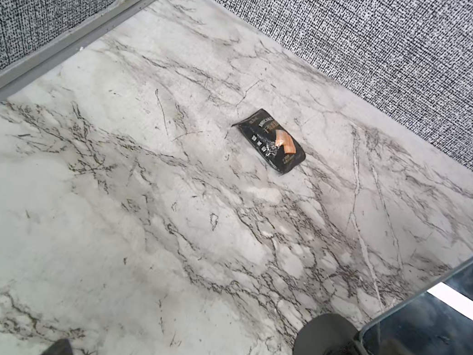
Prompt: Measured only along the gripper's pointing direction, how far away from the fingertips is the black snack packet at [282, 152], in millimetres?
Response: 242

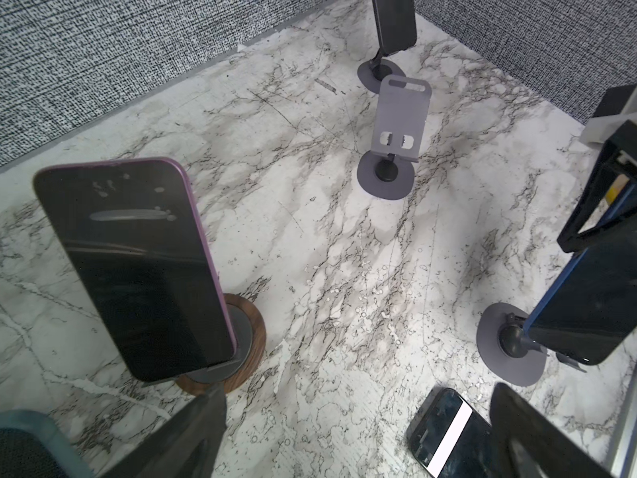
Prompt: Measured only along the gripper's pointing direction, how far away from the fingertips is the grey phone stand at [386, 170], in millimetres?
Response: 311

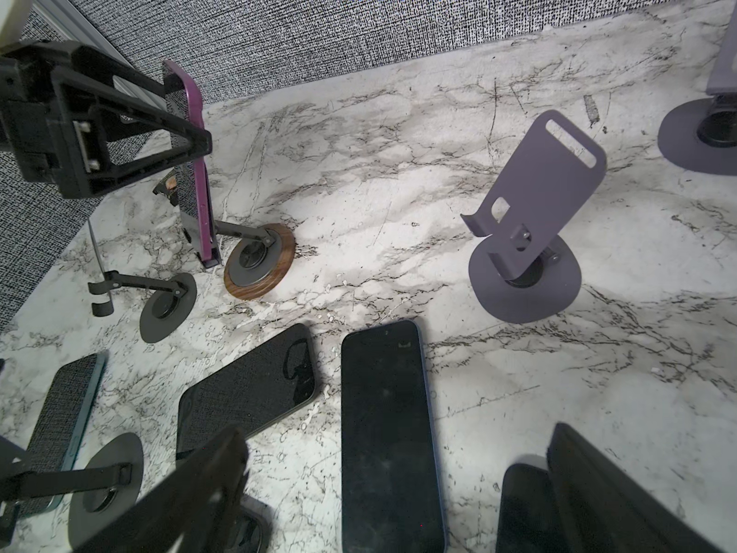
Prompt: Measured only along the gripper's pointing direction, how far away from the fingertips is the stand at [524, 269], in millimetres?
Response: 115

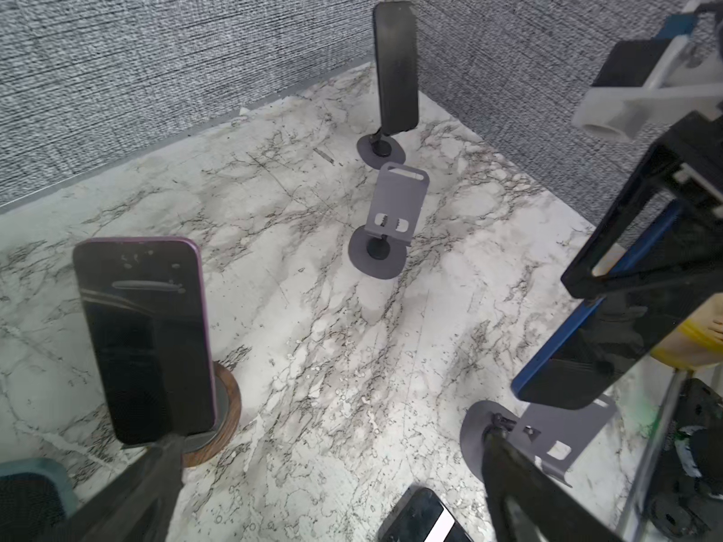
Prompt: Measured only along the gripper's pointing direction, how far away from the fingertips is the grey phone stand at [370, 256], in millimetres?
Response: 314

